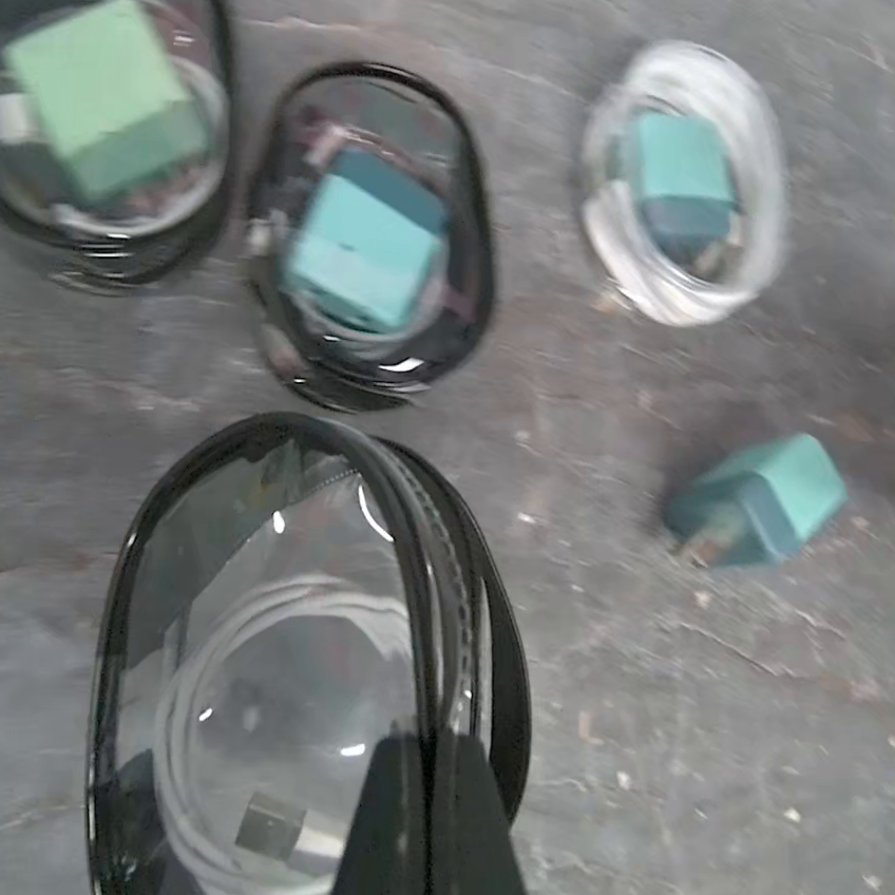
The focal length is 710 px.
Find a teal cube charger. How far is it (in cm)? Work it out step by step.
Position in the image: (744, 515)
Edge pixels: (683, 553), (831, 461)
Apparent size = √((831 − 683)² + (553 − 461)²) = 174 px
Actual size ≈ 5.9 cm
Distance from the camera = focal length × actual size / apparent size = 710 × 5.9 / 174 = 24.1 cm
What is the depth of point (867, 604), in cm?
29.2
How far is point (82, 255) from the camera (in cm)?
19.6
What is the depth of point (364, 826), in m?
0.077
